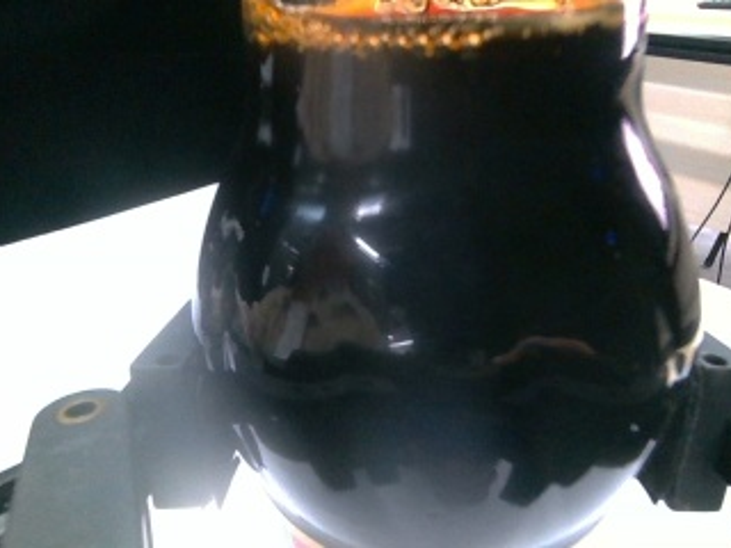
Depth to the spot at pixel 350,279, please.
53 millimetres
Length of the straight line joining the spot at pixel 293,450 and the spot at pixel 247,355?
14 millimetres
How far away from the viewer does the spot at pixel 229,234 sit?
62 millimetres
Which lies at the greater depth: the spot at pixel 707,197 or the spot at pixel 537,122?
the spot at pixel 707,197
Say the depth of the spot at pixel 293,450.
63 millimetres
